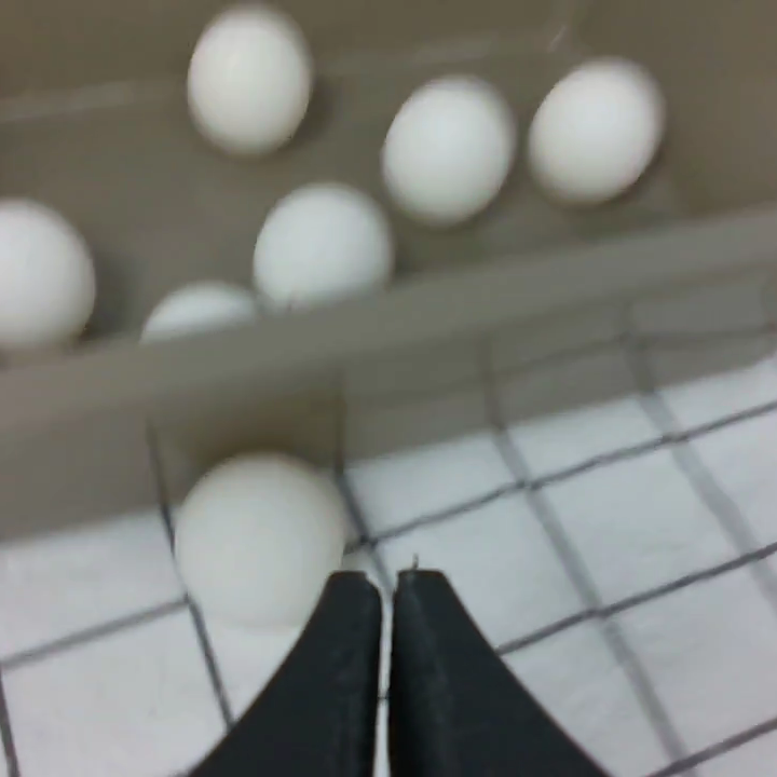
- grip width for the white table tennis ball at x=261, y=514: 4.1 cm.
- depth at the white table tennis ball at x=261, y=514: 22.4 cm.
